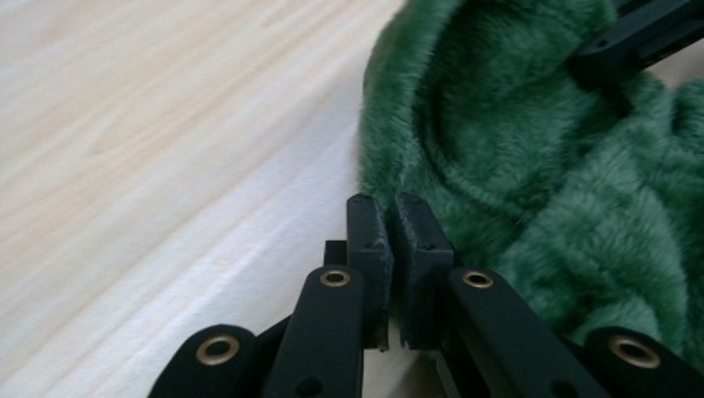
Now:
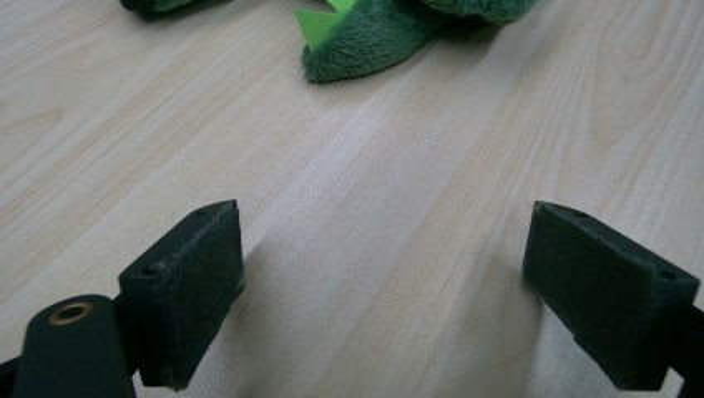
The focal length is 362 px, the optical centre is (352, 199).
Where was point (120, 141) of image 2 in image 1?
out of view
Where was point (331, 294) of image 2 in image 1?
out of view
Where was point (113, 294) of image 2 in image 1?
on the gripper
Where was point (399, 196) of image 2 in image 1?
out of view
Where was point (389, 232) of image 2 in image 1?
out of view
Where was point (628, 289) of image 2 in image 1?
on the gripper
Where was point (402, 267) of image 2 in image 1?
out of view
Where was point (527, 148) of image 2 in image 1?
out of view
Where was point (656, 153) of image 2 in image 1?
out of view
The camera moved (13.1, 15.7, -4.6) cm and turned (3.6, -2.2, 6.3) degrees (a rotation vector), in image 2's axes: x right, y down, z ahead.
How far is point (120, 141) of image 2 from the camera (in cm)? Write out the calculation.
Same point in image 1: out of view, so can't triangulate
Estimated depth ≈ 12.5 cm
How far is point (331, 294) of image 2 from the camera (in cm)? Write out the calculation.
Same point in image 1: out of view, so can't triangulate
Estimated depth ≈ 10.1 cm
